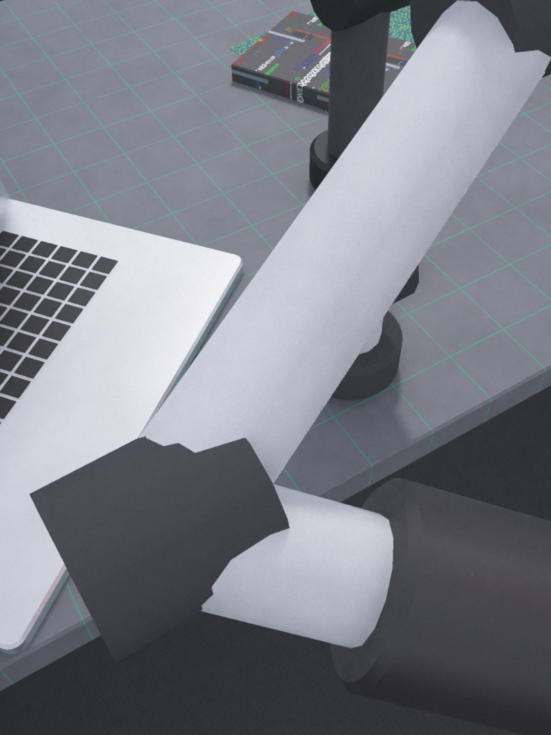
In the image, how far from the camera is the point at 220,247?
2.194 feet

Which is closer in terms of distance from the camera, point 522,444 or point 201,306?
point 201,306

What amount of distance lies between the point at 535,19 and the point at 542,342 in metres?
0.36

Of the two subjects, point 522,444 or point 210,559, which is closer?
point 210,559

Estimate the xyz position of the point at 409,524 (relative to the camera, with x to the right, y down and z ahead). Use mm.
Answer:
(41, 48, 240)

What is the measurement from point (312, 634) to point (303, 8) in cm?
84.6

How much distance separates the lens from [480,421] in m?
0.58

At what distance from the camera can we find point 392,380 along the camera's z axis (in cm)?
56.9

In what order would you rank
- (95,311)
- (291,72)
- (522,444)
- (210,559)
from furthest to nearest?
(522,444), (291,72), (95,311), (210,559)

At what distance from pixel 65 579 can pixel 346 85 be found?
426 millimetres

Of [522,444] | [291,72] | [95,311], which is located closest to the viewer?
[95,311]

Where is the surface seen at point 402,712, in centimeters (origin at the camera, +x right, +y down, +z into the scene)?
(20.2, 54.7, 124.7)

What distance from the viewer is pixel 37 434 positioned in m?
0.54

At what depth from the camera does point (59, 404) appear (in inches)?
21.78

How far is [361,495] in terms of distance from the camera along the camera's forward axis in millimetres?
1494

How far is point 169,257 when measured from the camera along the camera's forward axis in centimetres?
64.6

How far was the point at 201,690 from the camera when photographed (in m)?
1.28

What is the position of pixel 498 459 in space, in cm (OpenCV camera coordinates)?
(43.7, 18.0, 153.7)

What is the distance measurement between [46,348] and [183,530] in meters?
0.39

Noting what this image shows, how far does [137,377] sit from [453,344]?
23.7 cm

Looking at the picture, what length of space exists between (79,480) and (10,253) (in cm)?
46.6

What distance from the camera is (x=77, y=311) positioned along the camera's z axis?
60.8cm
